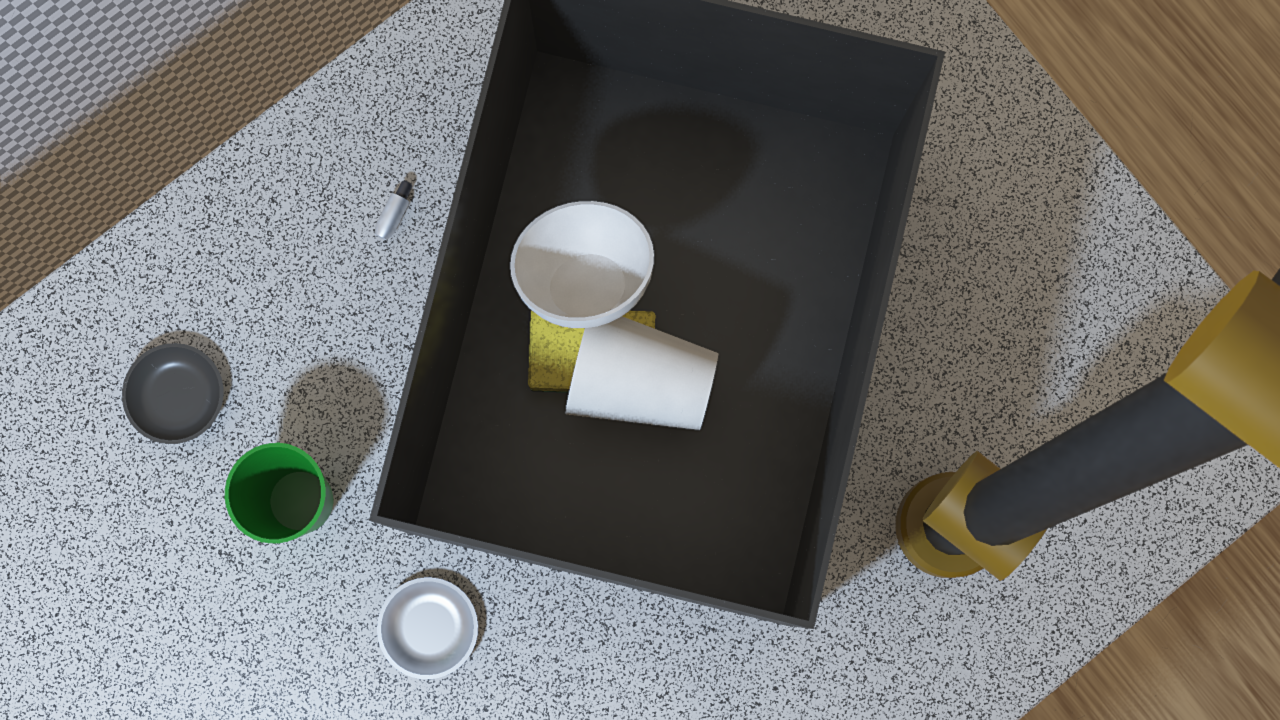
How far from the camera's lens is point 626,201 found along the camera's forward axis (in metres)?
1.479

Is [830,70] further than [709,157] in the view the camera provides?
No

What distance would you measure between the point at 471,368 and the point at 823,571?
0.369 m

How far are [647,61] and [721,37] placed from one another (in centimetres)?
11.6

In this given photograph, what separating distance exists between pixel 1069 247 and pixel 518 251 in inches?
17.50

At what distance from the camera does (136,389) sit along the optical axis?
1451 millimetres

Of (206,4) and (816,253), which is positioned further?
(206,4)

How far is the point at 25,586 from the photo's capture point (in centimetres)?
144.0

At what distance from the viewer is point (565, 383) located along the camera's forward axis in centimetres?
143.0

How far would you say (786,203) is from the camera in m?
1.479

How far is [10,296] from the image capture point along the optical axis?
2123 millimetres

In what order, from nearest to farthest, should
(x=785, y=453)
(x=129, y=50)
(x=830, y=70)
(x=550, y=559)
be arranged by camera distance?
(x=550, y=559)
(x=830, y=70)
(x=785, y=453)
(x=129, y=50)

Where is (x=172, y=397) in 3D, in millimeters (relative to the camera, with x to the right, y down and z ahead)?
(-364, 29, 1456)

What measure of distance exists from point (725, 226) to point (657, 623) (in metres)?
0.315

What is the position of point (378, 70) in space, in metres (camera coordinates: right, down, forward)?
(-0.209, -0.231, 1.495)

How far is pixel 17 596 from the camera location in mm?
1439

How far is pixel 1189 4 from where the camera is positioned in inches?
96.24
